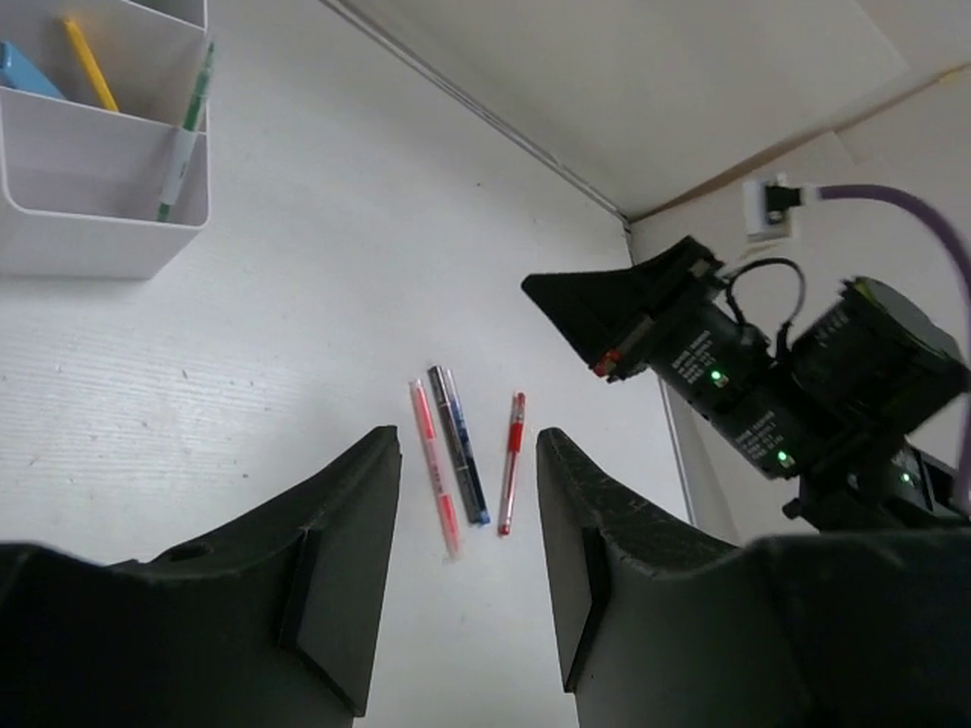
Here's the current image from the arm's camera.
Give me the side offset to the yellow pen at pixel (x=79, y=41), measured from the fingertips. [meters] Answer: 0.194 left
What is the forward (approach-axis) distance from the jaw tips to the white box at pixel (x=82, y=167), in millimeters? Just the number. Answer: 200
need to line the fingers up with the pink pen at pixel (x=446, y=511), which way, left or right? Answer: left
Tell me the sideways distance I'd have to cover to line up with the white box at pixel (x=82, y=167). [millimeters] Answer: 209 left
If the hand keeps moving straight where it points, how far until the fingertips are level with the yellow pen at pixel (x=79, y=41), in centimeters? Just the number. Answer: 22.7
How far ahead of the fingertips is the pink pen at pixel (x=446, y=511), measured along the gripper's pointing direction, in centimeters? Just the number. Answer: 13.6
